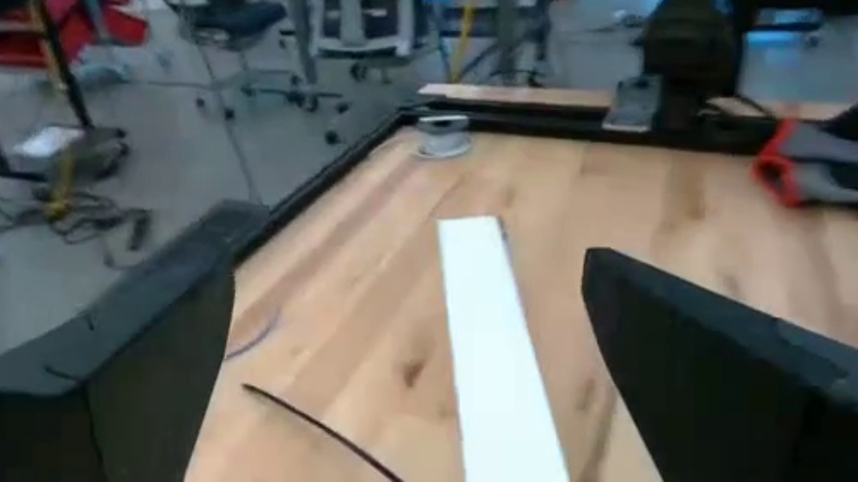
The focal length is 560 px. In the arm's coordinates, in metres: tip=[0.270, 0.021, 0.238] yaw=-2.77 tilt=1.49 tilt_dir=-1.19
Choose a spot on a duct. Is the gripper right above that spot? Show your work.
Duct: pixel (498, 328)
Going straight down, the gripper lands: below the picture
Gap right in the picture ≈ 0.055 m
Gap up in the picture ≈ 0.212 m
Picture right, in the arm's axes = (cos(yaw), sin(yaw)) = (cos(-2.77), sin(-2.77)) = (-0.932, -0.363)
Picture up, in the arm's axes = (-sin(yaw), cos(yaw)) = (0.363, -0.932)
Move = gap right × picture right + gap up × picture up = 0.055 × (-0.932, -0.363) + 0.212 × (0.363, -0.932) = (0.026, -0.218) m
Target = tip + move = (0.270, 0.021) + (0.026, -0.218) = (0.296, -0.197) m
Length of the move = √(0.026² + (-0.218)²) = 0.220 m
Lined up (within 0.02 m)? 0.220 ≥ 0.02, so no
